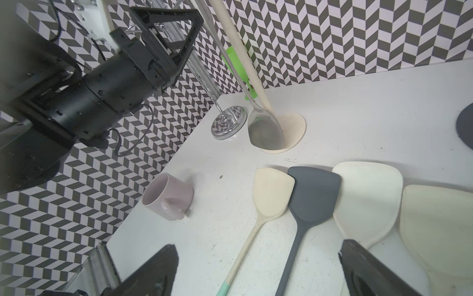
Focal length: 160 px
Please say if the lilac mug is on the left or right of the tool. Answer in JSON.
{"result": "left"}

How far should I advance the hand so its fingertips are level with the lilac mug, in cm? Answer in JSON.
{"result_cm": 25.5}

